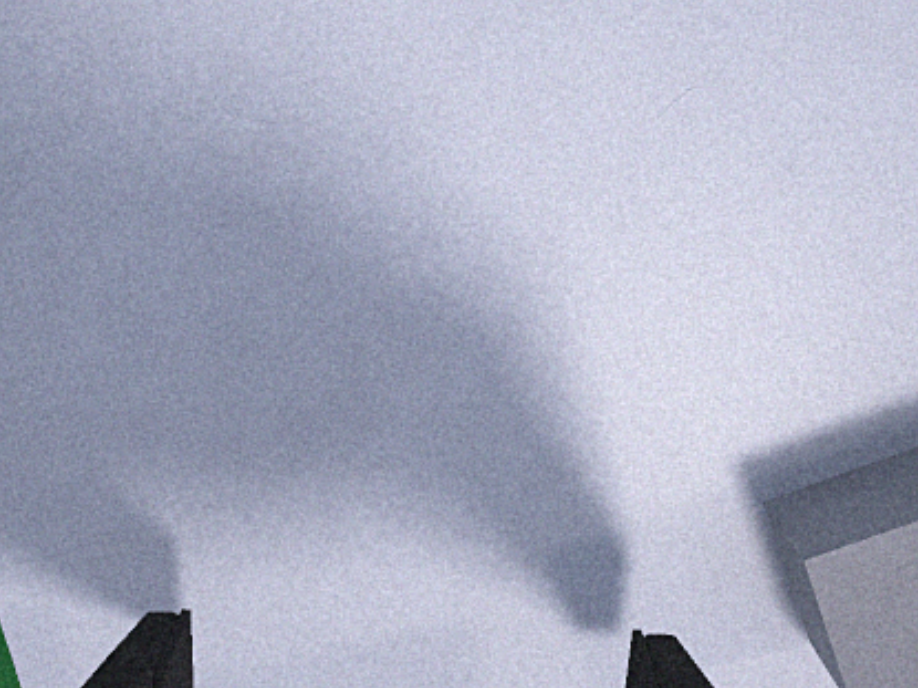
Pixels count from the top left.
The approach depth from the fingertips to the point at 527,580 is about 0.5 inches.
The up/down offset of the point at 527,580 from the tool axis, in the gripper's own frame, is 0.3 inches up.
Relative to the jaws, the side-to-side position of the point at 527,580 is 0.8 inches right.
